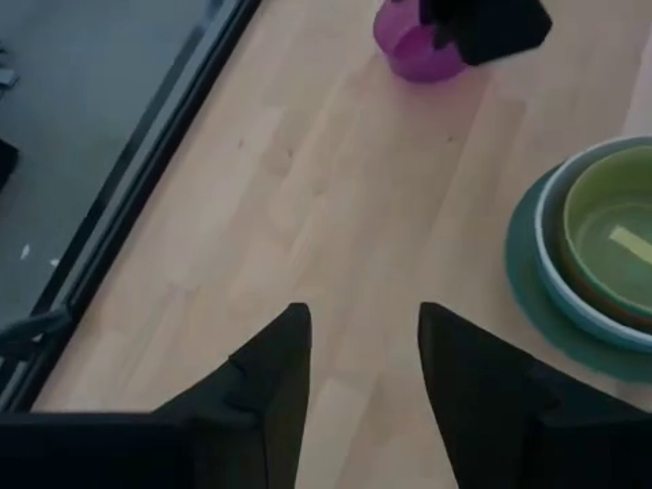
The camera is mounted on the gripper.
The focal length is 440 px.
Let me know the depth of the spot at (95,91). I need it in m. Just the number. 1.979
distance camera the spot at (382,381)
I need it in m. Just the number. 0.383
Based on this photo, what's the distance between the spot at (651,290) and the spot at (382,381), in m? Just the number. 0.213
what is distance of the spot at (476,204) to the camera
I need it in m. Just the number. 0.419
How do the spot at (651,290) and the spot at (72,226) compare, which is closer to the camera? spot at (651,290)
